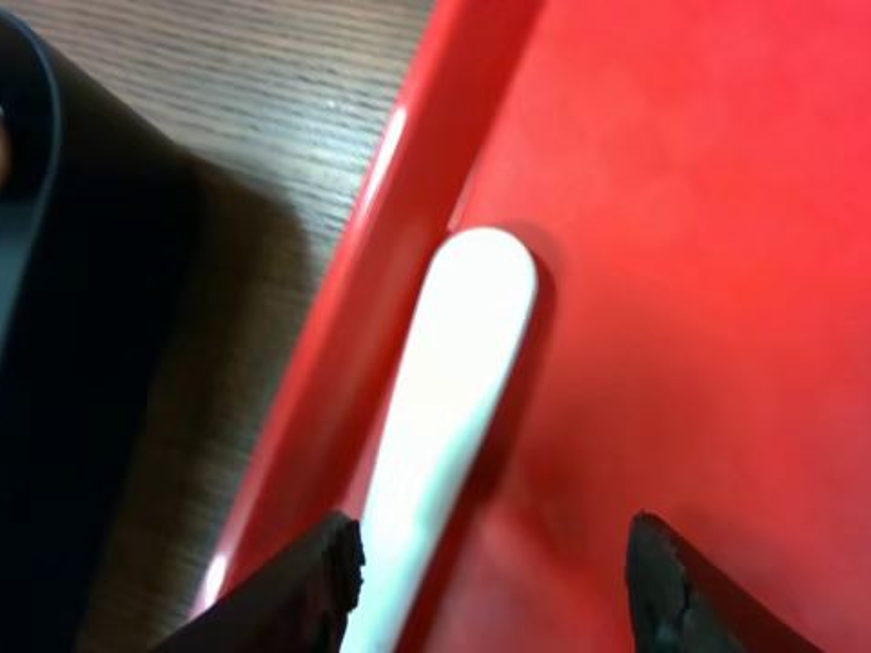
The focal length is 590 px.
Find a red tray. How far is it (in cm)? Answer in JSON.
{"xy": [772, 169], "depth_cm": 11.1}
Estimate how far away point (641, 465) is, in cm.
11.3
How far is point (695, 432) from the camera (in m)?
0.111
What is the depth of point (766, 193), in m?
0.111
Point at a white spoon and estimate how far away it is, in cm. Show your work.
Location: (478, 300)
Endpoints: (383, 428), (475, 458)
Size in pixels = √((475 − 383)² + (458 − 428)²) = 97 px
Physical size ≈ 1.9 cm
Depth = focal length × physical size / size in pixels = 590 × 1.9 / 97 = 11.6 cm
